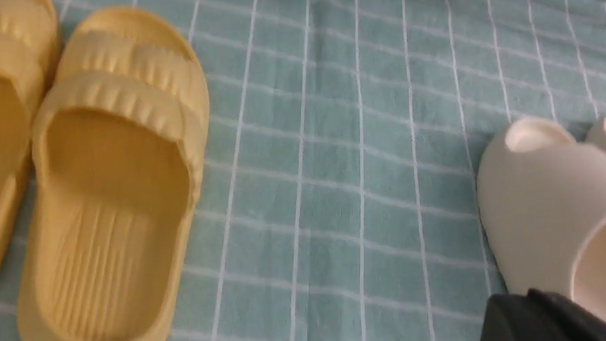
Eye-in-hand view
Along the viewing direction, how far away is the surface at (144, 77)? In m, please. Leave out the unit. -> 0.381
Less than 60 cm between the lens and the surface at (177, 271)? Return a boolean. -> true
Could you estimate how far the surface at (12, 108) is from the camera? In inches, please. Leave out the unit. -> 15.4
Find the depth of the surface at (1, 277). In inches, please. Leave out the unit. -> 13.5
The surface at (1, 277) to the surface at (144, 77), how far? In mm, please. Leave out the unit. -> 144
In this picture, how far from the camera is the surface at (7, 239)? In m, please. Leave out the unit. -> 0.345
